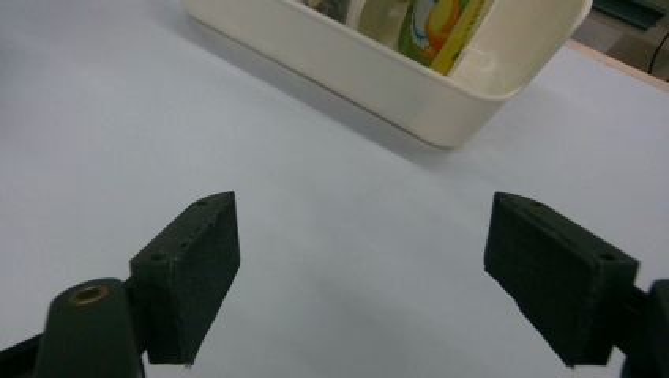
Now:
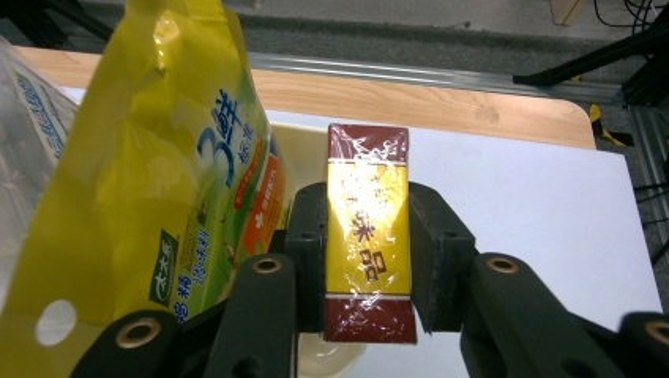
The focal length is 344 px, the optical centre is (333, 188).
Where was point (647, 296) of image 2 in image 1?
out of view
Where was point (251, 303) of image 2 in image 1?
on the gripper
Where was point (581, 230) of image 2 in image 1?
out of view
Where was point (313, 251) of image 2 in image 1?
on the gripper
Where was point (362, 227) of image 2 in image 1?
out of view
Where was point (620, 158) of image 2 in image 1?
out of view
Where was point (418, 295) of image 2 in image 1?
on the gripper
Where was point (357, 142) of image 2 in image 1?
out of view
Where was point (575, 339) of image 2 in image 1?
on the gripper
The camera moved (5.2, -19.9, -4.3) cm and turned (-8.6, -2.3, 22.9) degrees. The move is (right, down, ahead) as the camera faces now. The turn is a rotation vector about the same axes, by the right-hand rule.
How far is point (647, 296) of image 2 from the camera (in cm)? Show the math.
Same point in image 1: out of view, so can't triangulate
Estimated depth ~ 25.0 cm
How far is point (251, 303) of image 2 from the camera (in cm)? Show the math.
Same point in image 1: it moves with the camera, so can't triangulate
Estimated depth ~ 6.0 cm
